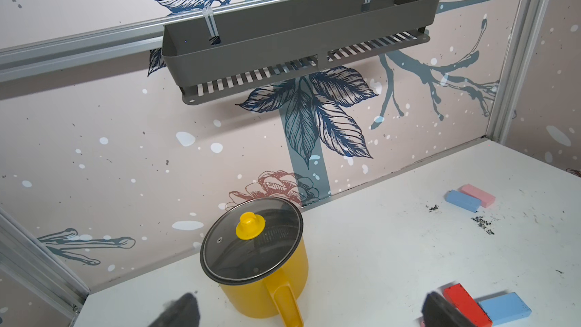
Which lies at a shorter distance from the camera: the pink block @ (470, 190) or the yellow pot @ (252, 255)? the yellow pot
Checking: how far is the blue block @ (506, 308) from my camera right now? 13.1 inches
